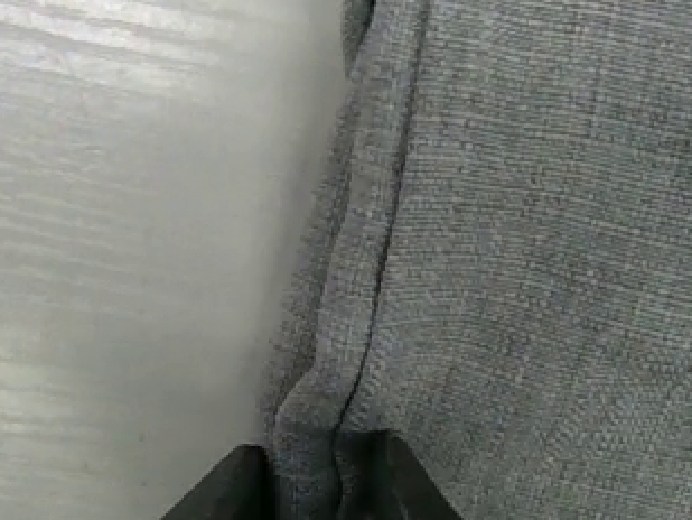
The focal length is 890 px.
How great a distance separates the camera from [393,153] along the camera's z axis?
5.44 inches

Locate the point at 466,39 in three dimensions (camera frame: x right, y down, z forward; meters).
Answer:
(0.018, -0.033, 0.136)

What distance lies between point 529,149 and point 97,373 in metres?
0.08

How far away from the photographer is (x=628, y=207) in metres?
0.14

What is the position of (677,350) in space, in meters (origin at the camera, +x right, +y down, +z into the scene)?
(0.054, 0.015, 0.144)

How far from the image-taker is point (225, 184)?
145 millimetres

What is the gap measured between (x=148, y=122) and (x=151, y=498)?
2.52 inches

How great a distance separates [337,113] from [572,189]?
0.129 ft

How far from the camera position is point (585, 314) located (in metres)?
0.14

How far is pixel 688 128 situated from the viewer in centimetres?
13.8

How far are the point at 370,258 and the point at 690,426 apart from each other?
0.06 metres

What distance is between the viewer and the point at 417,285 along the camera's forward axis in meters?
0.14

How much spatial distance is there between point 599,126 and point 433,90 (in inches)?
1.05

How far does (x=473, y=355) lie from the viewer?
0.478 ft

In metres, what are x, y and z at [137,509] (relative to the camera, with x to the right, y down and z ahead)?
(-0.037, 0.044, 0.152)

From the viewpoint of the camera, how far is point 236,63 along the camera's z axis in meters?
0.14

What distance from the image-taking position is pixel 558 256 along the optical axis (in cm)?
14.4

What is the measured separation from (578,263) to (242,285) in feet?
0.18
